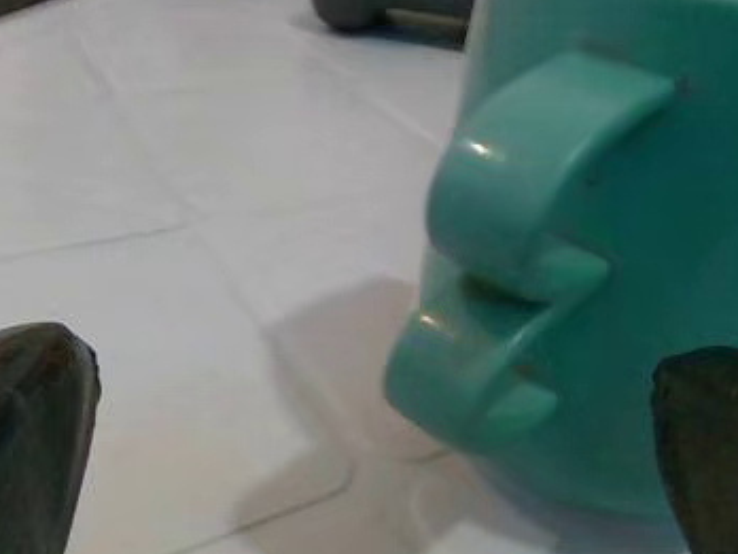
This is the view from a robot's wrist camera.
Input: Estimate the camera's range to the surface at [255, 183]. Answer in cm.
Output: It's about 27.0cm away.
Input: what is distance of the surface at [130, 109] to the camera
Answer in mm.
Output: The camera is 312mm from the surface at [130, 109].
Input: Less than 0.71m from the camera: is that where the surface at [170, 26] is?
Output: yep
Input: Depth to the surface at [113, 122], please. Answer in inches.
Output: Close to 11.7in.
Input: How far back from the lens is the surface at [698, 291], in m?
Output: 0.122m or so.
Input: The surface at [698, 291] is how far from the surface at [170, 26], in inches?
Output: My estimate is 13.8in.
